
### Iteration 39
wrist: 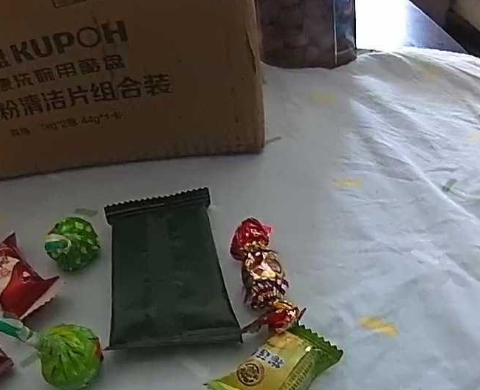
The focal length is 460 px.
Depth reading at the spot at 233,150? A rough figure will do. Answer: around 270 millimeters
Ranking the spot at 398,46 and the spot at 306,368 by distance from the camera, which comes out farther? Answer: the spot at 398,46
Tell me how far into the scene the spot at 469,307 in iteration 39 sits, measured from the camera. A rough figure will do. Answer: around 177 millimeters
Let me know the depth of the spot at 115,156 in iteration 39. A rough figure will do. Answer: around 270 millimeters

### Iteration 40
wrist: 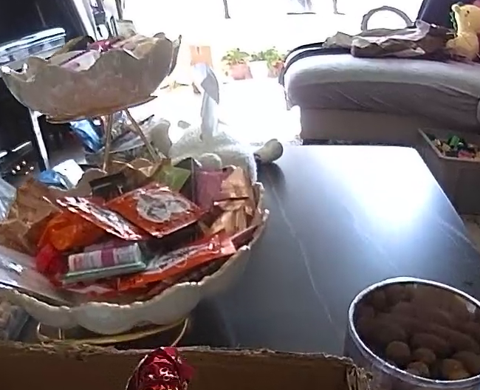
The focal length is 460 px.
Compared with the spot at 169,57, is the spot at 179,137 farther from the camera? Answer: yes
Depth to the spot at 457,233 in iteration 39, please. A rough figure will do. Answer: around 213 millimeters
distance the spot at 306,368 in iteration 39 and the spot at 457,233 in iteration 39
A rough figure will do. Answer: around 117 millimeters
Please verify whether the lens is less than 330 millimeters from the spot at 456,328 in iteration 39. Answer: yes
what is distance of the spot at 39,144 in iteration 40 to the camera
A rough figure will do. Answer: around 1805 millimeters
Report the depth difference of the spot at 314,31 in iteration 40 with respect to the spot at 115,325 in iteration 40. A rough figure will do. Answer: around 3519 millimeters
